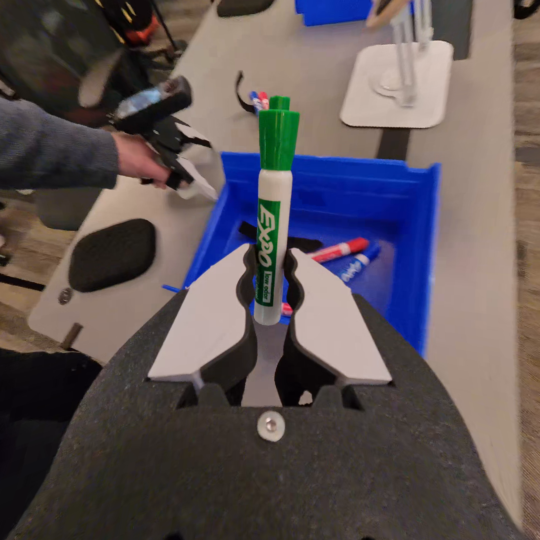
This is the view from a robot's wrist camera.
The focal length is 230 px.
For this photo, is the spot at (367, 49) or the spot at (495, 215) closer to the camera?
spot at (495, 215)
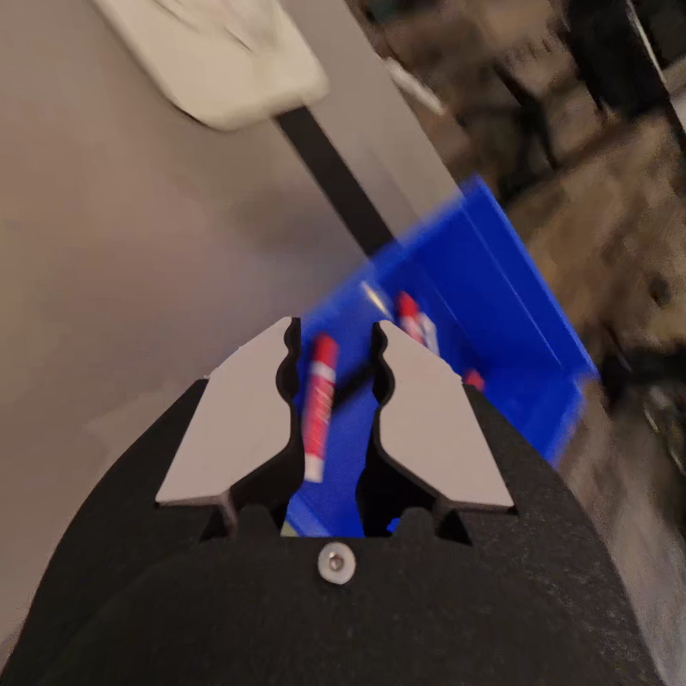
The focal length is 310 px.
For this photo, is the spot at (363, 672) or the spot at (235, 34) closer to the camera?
spot at (363, 672)
